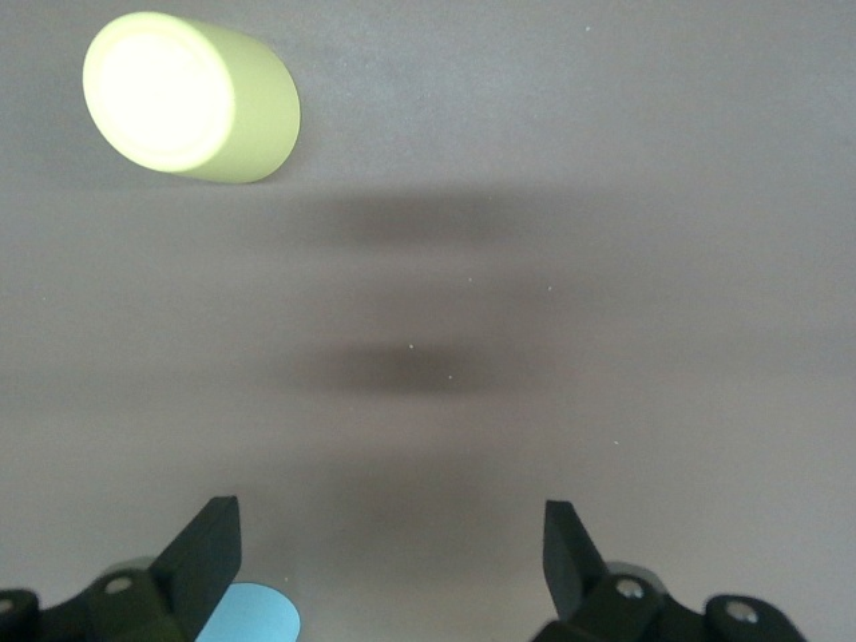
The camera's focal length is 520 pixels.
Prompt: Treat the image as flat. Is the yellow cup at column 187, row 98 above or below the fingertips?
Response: above

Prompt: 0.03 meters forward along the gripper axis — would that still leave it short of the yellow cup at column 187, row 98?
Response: yes

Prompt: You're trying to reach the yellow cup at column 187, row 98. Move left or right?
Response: left

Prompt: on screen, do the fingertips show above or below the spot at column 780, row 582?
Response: above

